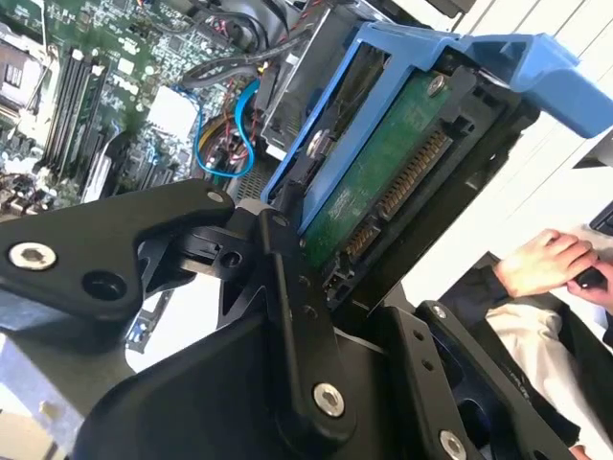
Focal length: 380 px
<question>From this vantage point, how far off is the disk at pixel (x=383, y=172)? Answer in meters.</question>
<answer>roughly 0.105 meters</answer>
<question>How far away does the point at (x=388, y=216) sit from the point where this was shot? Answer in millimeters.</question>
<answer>roughly 103 millimeters</answer>
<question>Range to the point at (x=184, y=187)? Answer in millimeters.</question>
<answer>roughly 107 millimeters</answer>
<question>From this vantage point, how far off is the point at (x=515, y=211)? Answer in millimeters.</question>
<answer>roughly 496 millimeters</answer>
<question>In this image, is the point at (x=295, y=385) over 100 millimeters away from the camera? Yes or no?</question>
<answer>no</answer>
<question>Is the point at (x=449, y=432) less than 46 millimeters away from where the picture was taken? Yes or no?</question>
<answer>no</answer>
